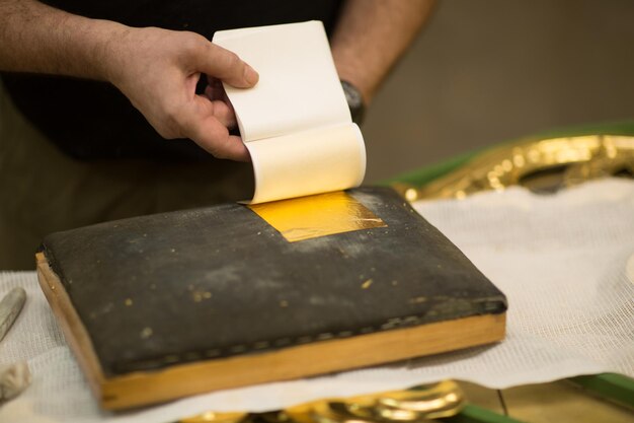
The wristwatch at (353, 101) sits 110.9 cm from the camera.
